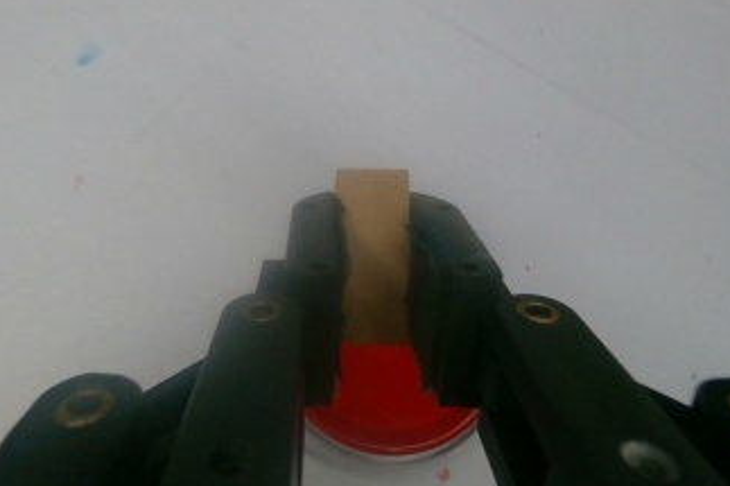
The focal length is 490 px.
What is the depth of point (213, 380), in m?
0.06
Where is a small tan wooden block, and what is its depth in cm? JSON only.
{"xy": [374, 191], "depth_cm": 10.5}
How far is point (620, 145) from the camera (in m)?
0.21
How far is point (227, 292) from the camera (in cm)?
17.4
